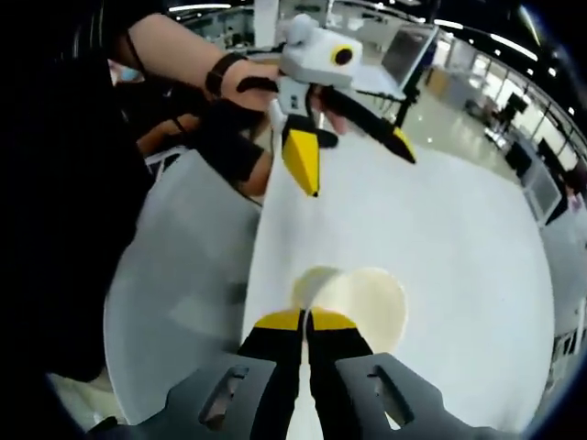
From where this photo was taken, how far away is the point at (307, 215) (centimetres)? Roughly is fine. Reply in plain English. The distance between the lens and the point at (307, 215) is 36 cm.
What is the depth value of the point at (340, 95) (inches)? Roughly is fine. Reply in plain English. The point at (340, 95) appears at a camera distance of 7 in.
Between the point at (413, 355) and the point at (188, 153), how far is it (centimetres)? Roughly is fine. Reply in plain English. Taking depth into account, the point at (188, 153) and the point at (413, 355) are 47 cm apart.
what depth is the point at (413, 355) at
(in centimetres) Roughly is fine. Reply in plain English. From where the picture was taken, the point at (413, 355) is about 23 cm away.
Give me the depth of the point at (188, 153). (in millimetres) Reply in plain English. The z-distance from the camera to the point at (188, 153) is 226 mm.
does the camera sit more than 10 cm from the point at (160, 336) Yes.
